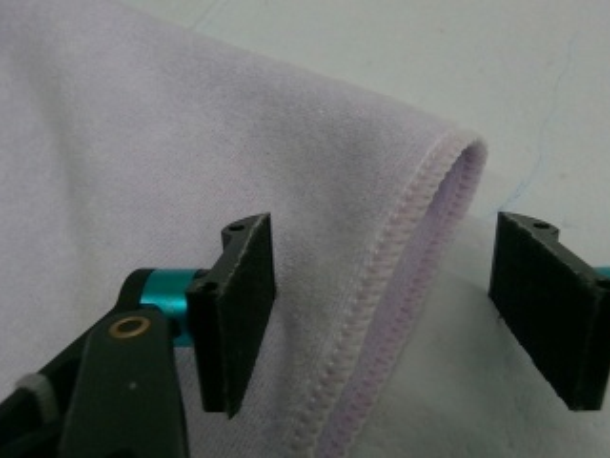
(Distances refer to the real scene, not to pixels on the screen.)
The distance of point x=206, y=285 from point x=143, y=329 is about 1.1 cm.
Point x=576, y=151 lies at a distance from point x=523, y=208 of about 2.7 cm.
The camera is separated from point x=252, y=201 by 10.4 cm.
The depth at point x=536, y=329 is 7.2 cm.
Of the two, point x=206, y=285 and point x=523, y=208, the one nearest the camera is point x=206, y=285.
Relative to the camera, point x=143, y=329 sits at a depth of 6.6 cm.
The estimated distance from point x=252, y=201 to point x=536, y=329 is 6.8 cm.
